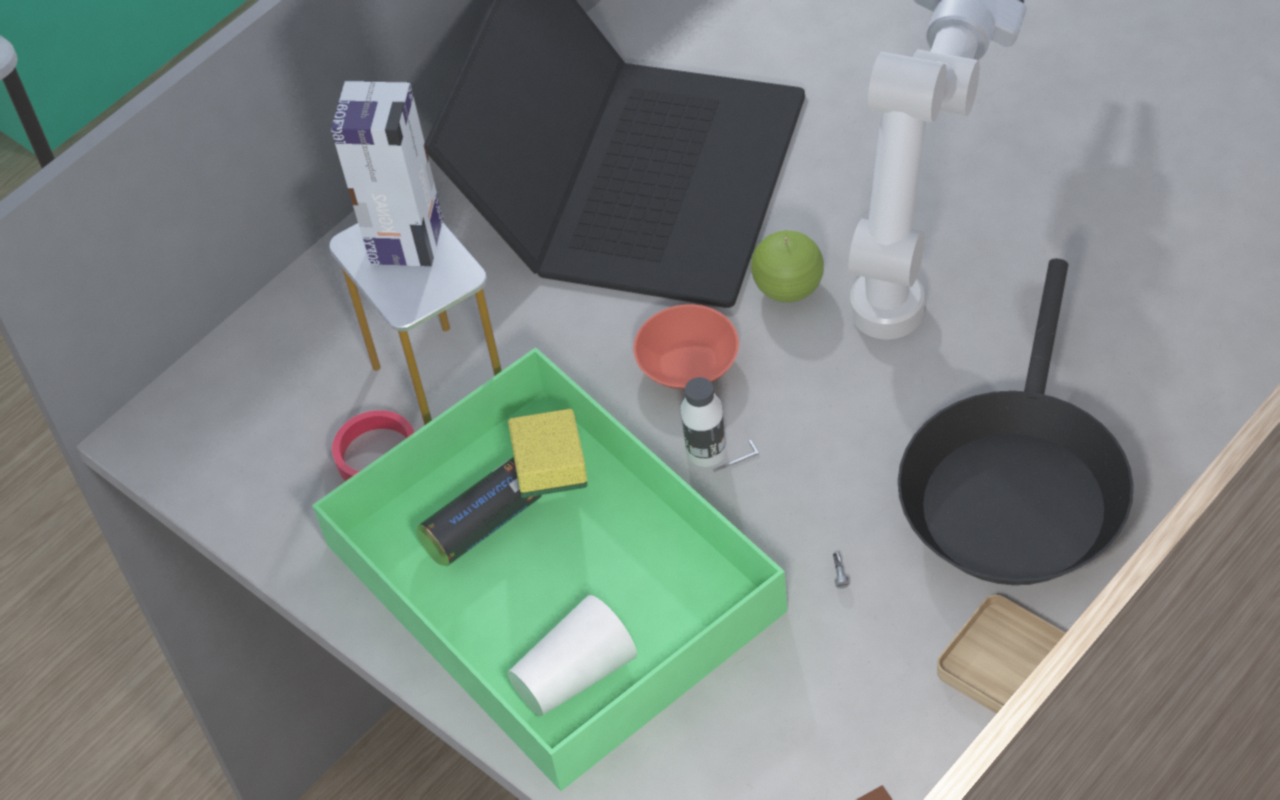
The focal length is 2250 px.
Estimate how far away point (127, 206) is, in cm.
239.3
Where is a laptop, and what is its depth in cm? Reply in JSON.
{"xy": [611, 156], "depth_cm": 269.6}
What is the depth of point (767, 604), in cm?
226.1
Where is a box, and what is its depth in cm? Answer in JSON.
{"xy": [388, 172], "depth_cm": 224.2}
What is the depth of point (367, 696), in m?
3.302
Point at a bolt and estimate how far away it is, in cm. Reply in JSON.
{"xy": [840, 578], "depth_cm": 230.2}
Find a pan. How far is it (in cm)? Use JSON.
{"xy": [1017, 475], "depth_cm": 237.2}
